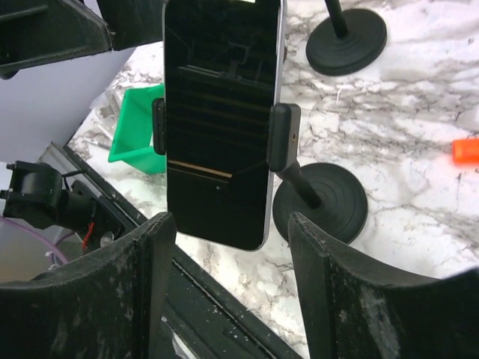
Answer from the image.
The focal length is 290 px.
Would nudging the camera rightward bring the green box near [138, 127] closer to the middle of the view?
No.
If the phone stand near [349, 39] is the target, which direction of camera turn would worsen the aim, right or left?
Left.
